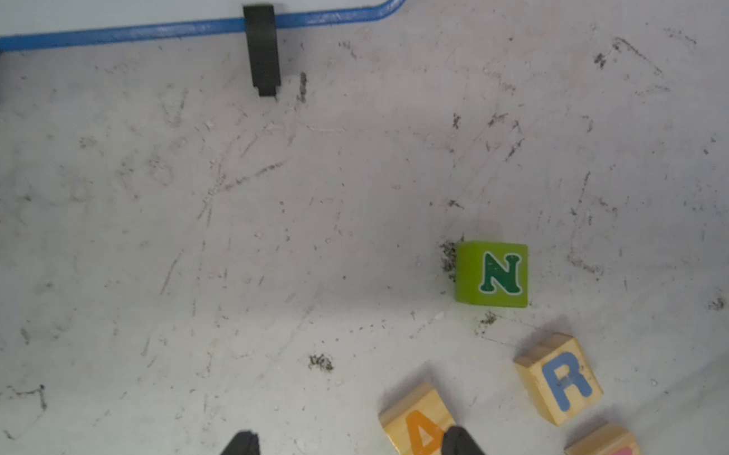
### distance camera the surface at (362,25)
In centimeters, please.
around 21.6 cm

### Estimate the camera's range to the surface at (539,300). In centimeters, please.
around 21.1 cm

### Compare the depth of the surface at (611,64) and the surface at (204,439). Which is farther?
the surface at (611,64)

